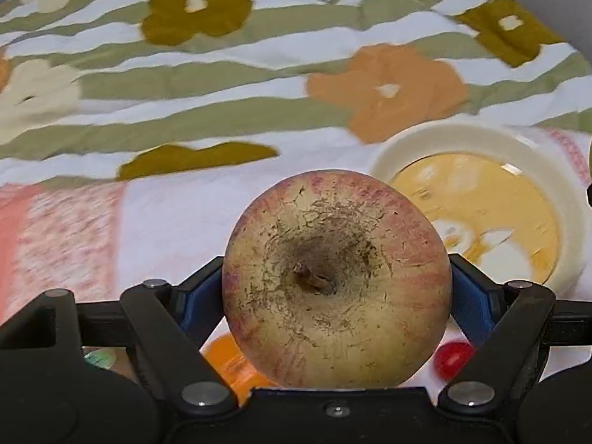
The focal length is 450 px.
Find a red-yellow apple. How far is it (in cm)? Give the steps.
Pixel: (337, 276)
Opposite edges: (222, 279), (450, 279)
Size in pixels = 450 - 222 = 228 px
Physical size ≈ 6.4 cm
Distance from the camera = focal length × physical size / size in pixels = 450 × 6.4 / 228 = 12.6 cm
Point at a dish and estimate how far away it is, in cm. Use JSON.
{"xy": [491, 207], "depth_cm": 38.0}
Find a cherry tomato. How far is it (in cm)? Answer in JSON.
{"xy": [452, 358], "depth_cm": 27.2}
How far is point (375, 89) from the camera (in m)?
0.78
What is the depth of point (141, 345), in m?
0.07
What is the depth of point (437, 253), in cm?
12.1
